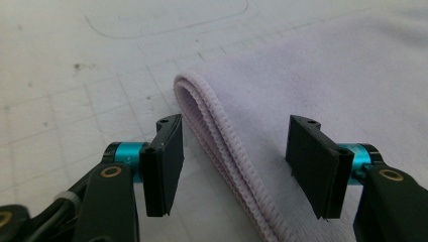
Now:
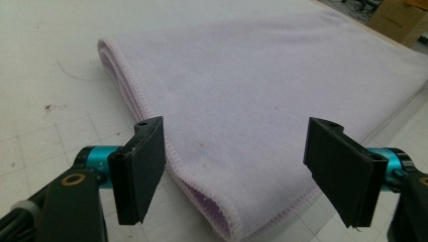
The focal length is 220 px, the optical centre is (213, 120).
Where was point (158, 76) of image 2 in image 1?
moved
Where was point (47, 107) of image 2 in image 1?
[77, 66]
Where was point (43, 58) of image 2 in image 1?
[72, 13]
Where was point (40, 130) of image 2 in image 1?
[70, 90]
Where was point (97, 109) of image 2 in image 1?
[126, 70]
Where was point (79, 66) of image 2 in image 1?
[107, 22]
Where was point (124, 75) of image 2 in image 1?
moved
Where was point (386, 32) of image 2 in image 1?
out of view
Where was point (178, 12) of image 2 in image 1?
out of view
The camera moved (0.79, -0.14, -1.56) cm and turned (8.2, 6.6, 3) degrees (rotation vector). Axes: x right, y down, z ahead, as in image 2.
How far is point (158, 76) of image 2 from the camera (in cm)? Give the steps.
In image 1: it moved, so can't triangulate
Depth ~ 16.6 cm
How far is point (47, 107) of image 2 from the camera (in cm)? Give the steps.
In image 1: (77, 66)
Lens distortion: small
With the camera's turn undone = (77, 66) rotated by (-8.2, -6.6, -3) degrees = (41, 104)
Parallax in x = 41 - 47 = -6 px, too small to triangulate
Depth ~ 14.5 cm
